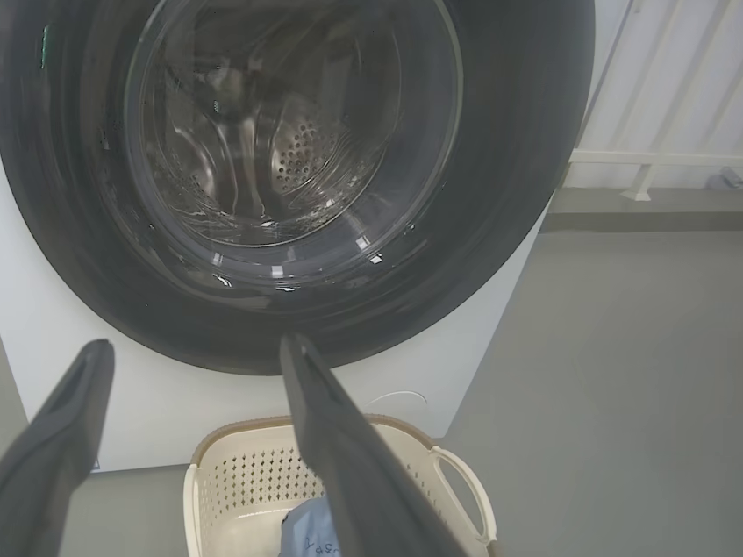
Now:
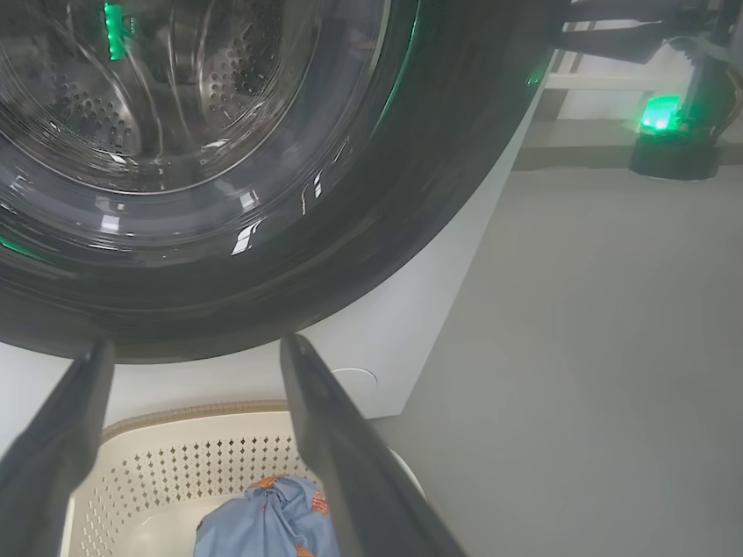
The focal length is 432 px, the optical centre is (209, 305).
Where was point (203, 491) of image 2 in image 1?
[281, 495]
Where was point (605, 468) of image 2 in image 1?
[622, 489]
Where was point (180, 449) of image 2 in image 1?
[269, 453]
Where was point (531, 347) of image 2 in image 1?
[551, 387]
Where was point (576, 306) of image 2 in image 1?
[589, 353]
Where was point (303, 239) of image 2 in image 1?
[384, 284]
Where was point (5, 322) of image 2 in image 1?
[162, 338]
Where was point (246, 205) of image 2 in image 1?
[334, 261]
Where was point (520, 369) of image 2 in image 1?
[543, 405]
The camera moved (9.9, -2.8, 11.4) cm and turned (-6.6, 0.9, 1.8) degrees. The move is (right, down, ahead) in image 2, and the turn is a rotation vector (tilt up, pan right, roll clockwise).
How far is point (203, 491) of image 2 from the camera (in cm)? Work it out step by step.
Same point in image 1: (281, 495)
Lens distortion: small
With the camera's turn undone = (281, 495) rotated by (6.6, -0.9, -1.8) degrees = (276, 436)
Parallax in x = 276 − 203 = 73 px
Pixels from centre = 276 − 209 = 67 px
Depth = (focal length × move right − pixels from centre × move ahead) ÷ parallax = (432 × 9.9 − 67 × 11.4) ÷ 73 = (4276.8 − 763.8) ÷ 73 = 3513 ÷ 73 = 48.1 cm
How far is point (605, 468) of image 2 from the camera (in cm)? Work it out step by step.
Same point in image 1: (622, 489)
Lens distortion: too large to triangulate
Depth by eye ≈ 51.5 cm
